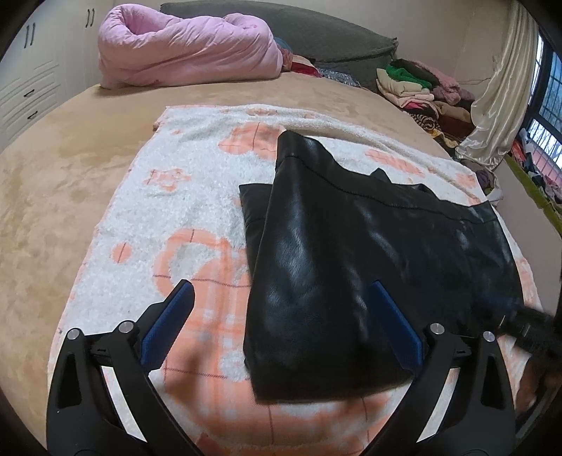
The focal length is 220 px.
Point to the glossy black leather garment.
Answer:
(351,253)

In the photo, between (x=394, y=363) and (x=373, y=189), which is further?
(x=373, y=189)

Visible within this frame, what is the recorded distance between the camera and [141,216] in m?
0.203

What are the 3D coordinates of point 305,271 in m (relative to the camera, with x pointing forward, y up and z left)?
(0.140, -0.031, -0.016)

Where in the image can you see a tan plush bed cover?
(53, 182)

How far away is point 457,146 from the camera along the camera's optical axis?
4.191 feet

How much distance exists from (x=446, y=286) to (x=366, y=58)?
2020 mm

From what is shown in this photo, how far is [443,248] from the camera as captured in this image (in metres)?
0.211

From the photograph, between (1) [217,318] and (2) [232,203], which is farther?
(2) [232,203]

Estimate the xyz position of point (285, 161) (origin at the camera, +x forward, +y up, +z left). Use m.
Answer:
(0.197, 0.058, -0.004)

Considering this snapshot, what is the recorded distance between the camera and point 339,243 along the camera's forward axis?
166 millimetres

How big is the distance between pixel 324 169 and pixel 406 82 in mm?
1672

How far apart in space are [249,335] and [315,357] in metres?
0.043

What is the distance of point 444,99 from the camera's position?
1.140 metres

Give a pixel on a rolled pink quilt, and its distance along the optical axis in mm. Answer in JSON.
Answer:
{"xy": [183, 53], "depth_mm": 530}

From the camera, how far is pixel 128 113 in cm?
40.7

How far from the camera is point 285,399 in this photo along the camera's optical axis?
0.108m

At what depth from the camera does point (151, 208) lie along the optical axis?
8.39 inches

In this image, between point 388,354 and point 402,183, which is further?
point 402,183

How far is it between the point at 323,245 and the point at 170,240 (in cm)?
14.5
